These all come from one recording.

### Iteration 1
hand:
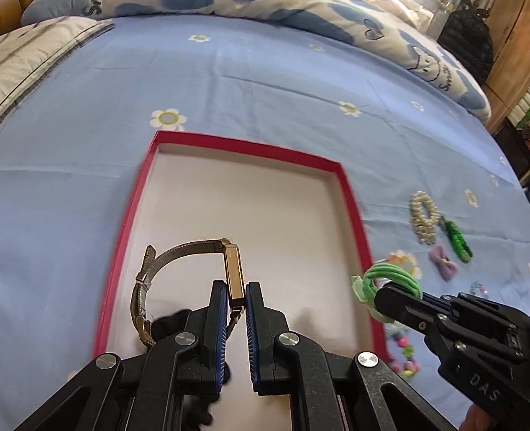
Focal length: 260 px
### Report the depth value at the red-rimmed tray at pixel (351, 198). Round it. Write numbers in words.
twenty-seven centimetres


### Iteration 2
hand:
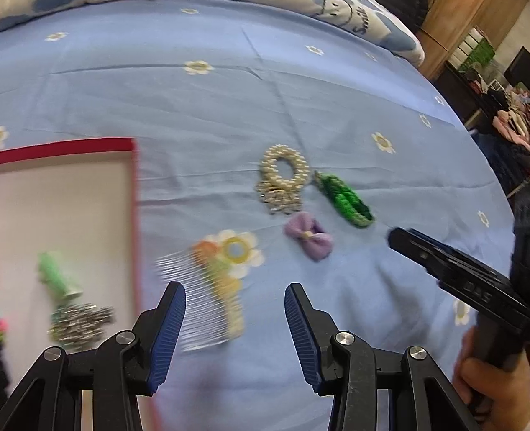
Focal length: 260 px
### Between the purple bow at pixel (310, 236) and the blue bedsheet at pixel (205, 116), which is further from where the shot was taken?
the blue bedsheet

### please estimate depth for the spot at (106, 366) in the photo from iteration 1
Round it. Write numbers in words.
six centimetres

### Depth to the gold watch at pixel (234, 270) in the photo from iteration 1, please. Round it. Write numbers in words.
twelve centimetres

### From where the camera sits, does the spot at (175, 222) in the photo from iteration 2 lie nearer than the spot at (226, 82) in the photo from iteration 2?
yes

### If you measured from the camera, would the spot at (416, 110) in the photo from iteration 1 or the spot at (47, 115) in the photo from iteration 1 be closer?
the spot at (47, 115) in the photo from iteration 1

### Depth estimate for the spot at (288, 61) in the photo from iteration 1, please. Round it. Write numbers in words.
forty-nine centimetres

